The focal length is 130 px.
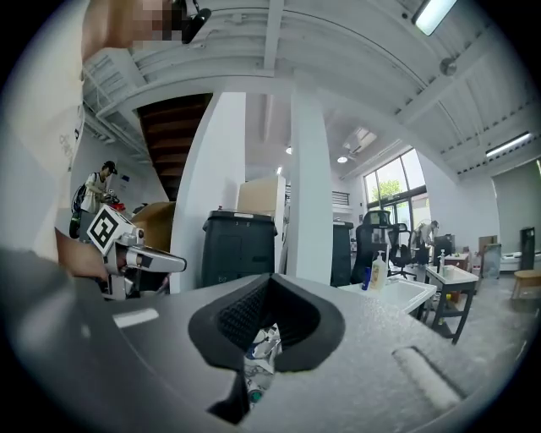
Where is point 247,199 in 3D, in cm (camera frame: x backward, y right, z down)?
(-242.2, -45.8, -25.6)

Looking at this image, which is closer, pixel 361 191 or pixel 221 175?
pixel 221 175

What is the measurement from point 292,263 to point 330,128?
5.209m

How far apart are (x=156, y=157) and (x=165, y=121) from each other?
0.726 metres

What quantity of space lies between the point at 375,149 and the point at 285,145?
3.818 metres

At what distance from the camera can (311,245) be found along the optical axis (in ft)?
2.112

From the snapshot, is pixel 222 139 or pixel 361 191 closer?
pixel 222 139

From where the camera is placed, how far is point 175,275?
0.745m

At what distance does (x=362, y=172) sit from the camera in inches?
213.17

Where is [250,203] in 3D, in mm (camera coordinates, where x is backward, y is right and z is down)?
(-2335, -378, -168)

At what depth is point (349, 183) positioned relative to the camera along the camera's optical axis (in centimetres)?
593.5

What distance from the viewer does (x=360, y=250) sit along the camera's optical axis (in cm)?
106.2

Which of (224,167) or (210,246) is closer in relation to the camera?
(210,246)

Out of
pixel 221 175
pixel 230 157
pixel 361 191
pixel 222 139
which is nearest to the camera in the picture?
pixel 222 139

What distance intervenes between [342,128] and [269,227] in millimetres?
5120

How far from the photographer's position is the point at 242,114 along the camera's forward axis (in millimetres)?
2262

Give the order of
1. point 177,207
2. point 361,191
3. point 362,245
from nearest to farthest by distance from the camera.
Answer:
point 177,207, point 362,245, point 361,191

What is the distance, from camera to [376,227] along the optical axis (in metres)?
1.005

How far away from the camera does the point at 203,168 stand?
1030 mm

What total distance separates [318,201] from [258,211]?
1.575m

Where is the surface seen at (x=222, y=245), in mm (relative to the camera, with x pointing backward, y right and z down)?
(-846, -338, 233)

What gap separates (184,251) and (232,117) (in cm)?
193.1

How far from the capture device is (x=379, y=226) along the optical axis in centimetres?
99.4
